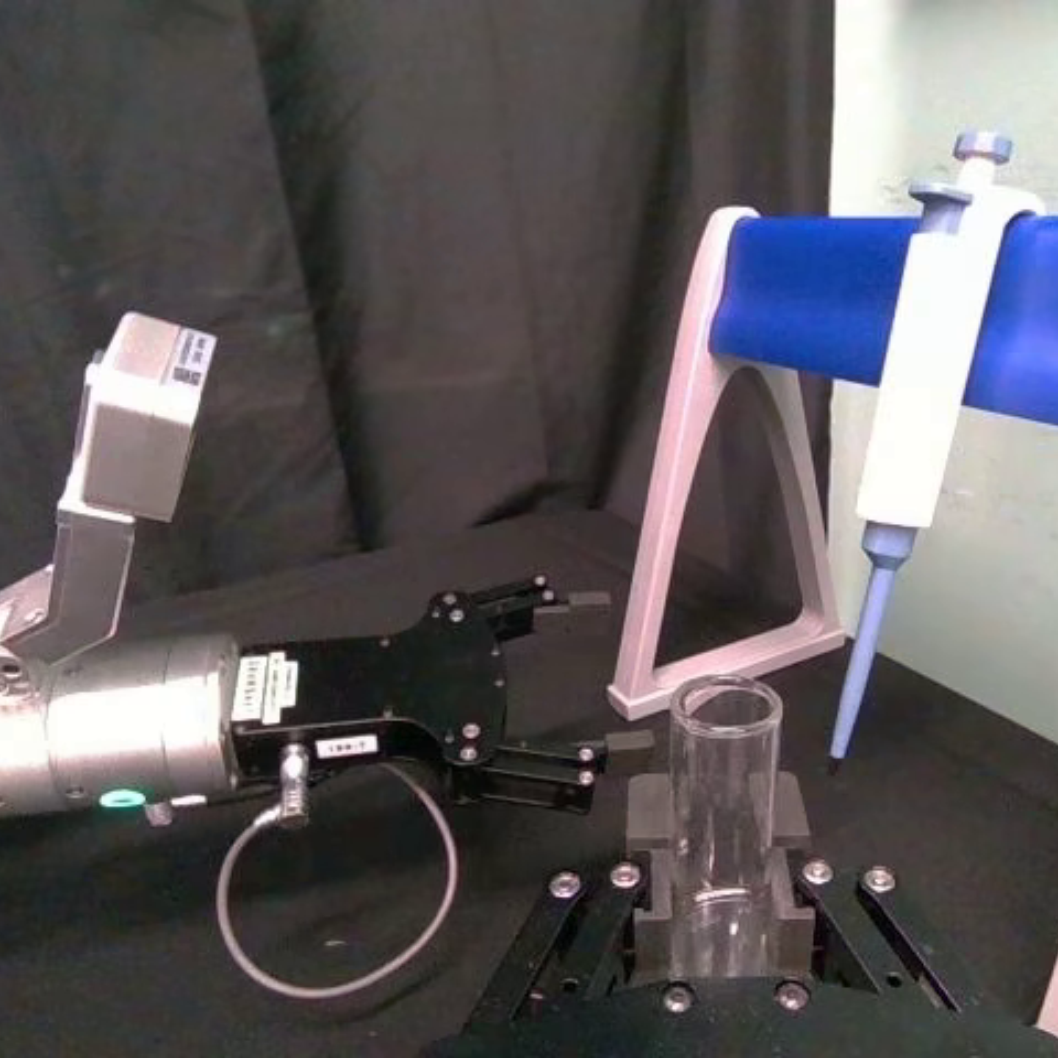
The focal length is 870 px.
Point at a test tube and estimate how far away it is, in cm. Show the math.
Location: (724, 743)
Edge pixels: (675, 827), (770, 827)
Size in pixels = 770 - 675 = 95 px
True size ≈ 1.6 cm
Depth = focal length * true size / size in pixels = 870 * 1.6 / 95 = 14.7 cm
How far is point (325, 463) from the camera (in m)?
0.711
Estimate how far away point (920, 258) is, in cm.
29.6
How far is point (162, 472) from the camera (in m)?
0.225
